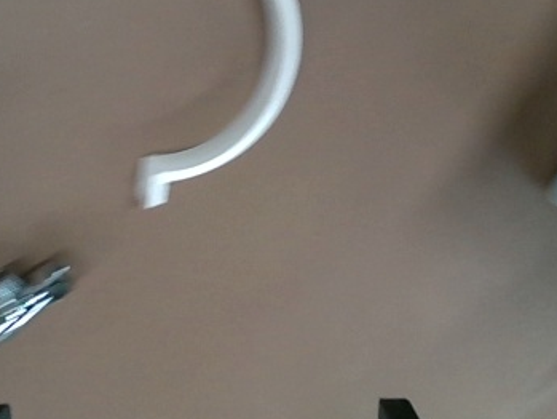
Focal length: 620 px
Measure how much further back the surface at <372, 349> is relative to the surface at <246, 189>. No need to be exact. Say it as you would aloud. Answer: five inches
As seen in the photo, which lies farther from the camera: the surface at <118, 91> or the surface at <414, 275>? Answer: the surface at <414, 275>
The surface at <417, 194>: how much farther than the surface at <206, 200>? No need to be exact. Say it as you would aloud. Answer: three inches
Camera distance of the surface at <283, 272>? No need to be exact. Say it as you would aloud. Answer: nineteen inches
